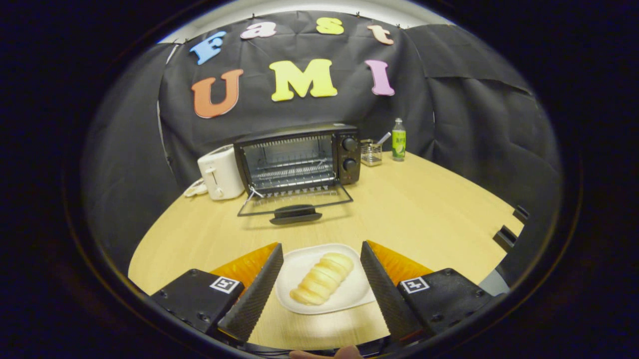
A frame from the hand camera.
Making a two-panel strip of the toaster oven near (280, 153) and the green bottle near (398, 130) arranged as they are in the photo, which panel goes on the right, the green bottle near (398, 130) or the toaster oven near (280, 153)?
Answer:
the green bottle
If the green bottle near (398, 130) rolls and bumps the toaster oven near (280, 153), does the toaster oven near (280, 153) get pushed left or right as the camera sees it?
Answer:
left
